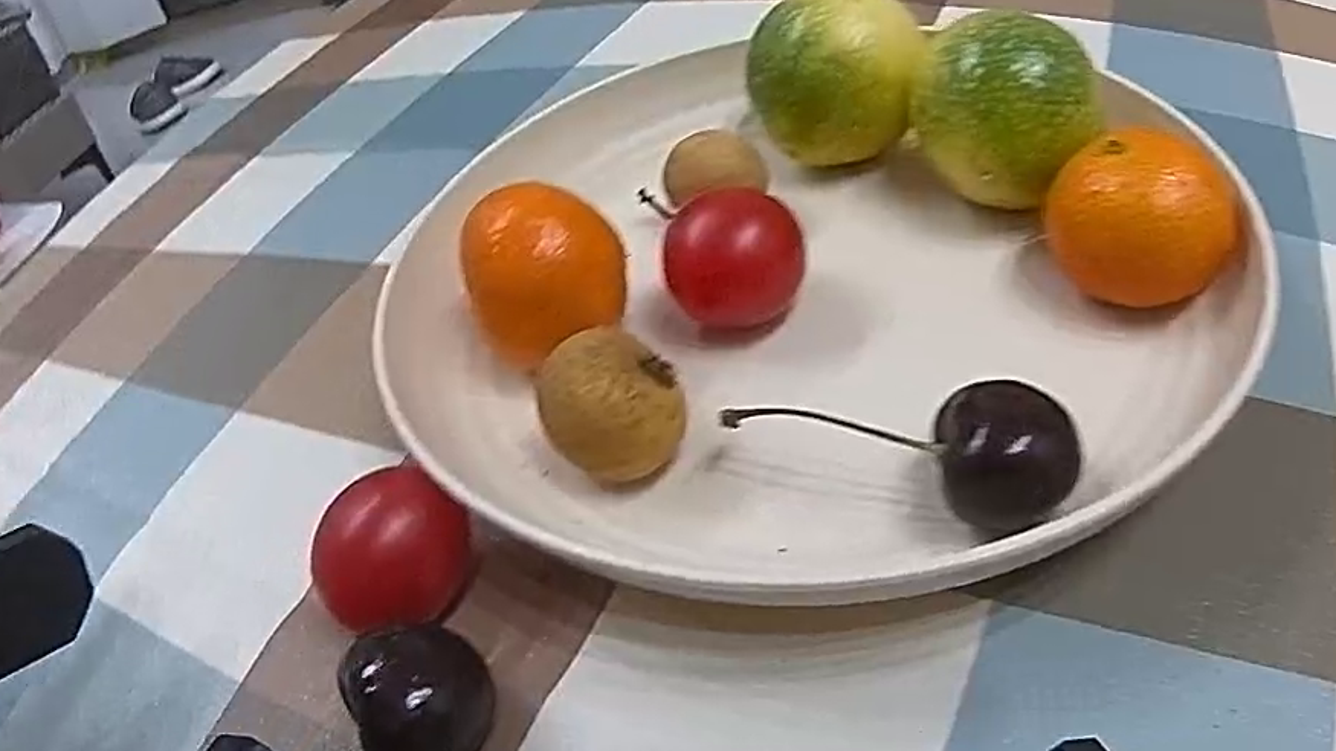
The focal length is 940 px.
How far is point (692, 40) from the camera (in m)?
0.385
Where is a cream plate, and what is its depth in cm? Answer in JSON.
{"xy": [921, 295], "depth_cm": 23.4}
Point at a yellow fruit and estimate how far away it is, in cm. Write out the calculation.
Pixel: (608, 399)
Edge pixels: (550, 355), (672, 457)
Size in the image = sqrt((672 - 550)^2 + (457 - 355)^2) = 159 px
Actual size ≈ 3.4 cm
Distance = focal length * actual size / size in the image = 940 * 3.4 / 159 = 20.1 cm
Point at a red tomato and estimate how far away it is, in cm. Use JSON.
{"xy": [396, 550], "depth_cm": 18.5}
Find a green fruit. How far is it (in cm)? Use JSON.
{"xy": [837, 54], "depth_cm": 24.2}
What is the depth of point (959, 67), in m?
0.218
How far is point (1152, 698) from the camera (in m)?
0.155
